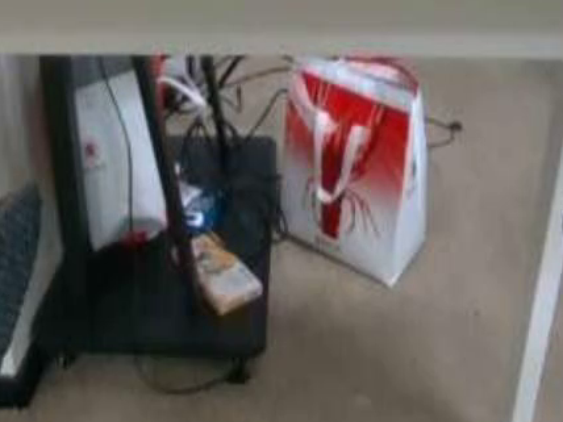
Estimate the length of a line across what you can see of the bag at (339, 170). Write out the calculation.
True span ≈ 33.0 cm
Endpoints: (281, 169), (426, 173)
Span in pixels = √((426 - 281)² + (173 - 169)²) = 145 px
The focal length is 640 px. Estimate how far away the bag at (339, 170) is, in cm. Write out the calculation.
Distance from the camera = focal length · true span / span in pixels = 640 · 33.0 / 145 = 145.7 cm
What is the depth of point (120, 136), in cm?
125.6
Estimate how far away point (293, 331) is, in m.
1.297
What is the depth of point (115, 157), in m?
1.266
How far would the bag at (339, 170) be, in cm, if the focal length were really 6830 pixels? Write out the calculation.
Distance from the camera = focal length · true span / span in pixels = 6830 · 33.0 / 145 = 1554.4 cm
